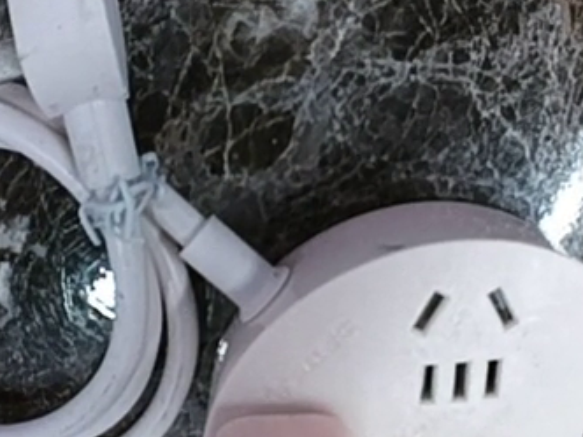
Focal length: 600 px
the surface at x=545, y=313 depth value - 10.3 centimetres
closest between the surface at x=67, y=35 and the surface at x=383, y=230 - the surface at x=67, y=35
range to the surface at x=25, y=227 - 12.7 centimetres
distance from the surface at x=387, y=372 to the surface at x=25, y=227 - 8.4 centimetres
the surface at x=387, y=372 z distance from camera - 10.5 centimetres
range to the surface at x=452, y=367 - 10.5 centimetres
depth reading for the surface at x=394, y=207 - 12.2 centimetres
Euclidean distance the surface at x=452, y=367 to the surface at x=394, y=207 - 3.5 centimetres
